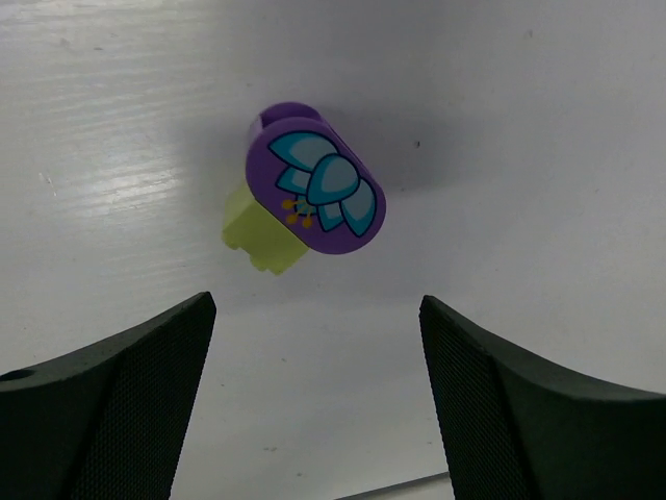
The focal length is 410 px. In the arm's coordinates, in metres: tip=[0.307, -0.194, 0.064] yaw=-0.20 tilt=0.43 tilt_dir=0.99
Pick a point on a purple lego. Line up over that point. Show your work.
Purple lego: pixel (315, 196)
Going straight down, the gripper lands at: (300, 233)
Offset right in the picture ≈ 0.003 m
Offset up in the picture ≈ 0.031 m
Picture right, in the arm's axes = (cos(yaw), sin(yaw)) = (cos(-0.20), sin(-0.20)) = (0.980, -0.199)
Picture up, in the arm's axes = (-sin(yaw), cos(yaw)) = (0.199, 0.980)
Move = offset right × picture right + offset up × picture up = 0.003 × (0.980, -0.199) + 0.031 × (0.199, 0.980) = (0.009, 0.030) m
Goal = tip + move = (0.307, -0.194) + (0.009, 0.030) = (0.316, -0.164) m
Length of the move = √(0.009² + 0.030²) = 0.031 m
Already lined up (within 0.02 m)? 0.031 ≥ 0.02, so no
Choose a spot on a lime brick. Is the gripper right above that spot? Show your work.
Lime brick: pixel (260, 234)
Going straight down, the gripper lands at: (300, 233)
Offset right in the picture ≈ -0.019 m
Offset up in the picture ≈ 0.014 m
Picture right, in the arm's axes = (cos(yaw), sin(yaw)) = (cos(-0.20), sin(-0.20)) = (0.980, -0.199)
Picture up, in the arm's axes = (-sin(yaw), cos(yaw)) = (0.199, 0.980)
Move = offset right × picture right + offset up × picture up = -0.019 × (0.980, -0.199) + 0.014 × (0.199, 0.980) = (-0.016, 0.018) m
Goal = tip + move = (0.307, -0.194) + (-0.016, 0.018) = (0.291, -0.176) m
Length of the move = √((-0.016)² + 0.018²) = 0.024 m
Lined up (within 0.02 m)? 0.024 ≥ 0.02, so no
